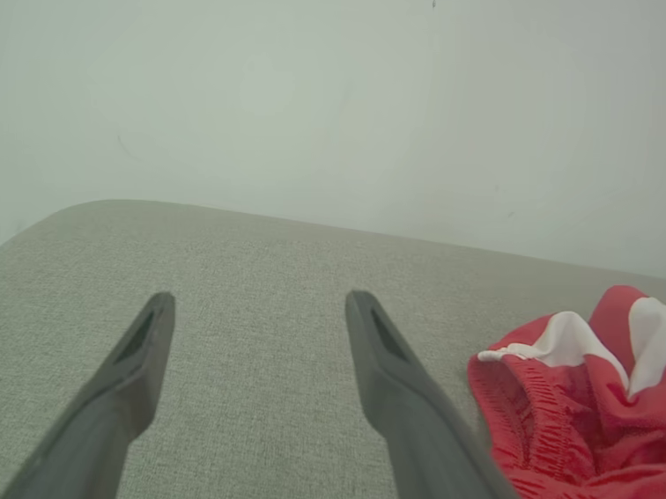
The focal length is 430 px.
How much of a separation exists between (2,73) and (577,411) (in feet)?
2.51

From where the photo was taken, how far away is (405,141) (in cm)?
63.1

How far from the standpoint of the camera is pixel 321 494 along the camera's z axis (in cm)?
19.9

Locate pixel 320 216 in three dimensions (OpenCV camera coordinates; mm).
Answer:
(-21, -51, 665)

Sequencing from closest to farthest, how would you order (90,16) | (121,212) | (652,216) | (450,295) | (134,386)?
1. (134,386)
2. (450,295)
3. (121,212)
4. (90,16)
5. (652,216)

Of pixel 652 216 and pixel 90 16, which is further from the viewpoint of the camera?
pixel 652 216

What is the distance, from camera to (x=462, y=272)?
43.0cm

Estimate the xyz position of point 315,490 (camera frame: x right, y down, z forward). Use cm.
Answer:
(-0.8, 11.9, 20.0)

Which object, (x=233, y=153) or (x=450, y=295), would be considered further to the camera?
(x=233, y=153)

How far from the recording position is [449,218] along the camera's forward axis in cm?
67.7

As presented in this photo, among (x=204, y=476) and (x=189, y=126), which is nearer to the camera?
(x=204, y=476)

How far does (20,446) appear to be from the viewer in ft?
0.59

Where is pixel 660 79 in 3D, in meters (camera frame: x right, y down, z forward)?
(0.407, -0.212, 0.618)

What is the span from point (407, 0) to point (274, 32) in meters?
0.17

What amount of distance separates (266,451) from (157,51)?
0.56 meters

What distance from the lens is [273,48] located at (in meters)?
0.58

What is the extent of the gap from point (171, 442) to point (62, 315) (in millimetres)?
139

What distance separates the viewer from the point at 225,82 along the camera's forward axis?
587 mm

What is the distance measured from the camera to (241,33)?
0.57m

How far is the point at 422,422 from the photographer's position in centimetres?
7.7

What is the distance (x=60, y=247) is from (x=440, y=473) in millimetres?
399

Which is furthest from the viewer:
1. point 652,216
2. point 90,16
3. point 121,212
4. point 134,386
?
point 652,216

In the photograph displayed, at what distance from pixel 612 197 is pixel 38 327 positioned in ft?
2.40
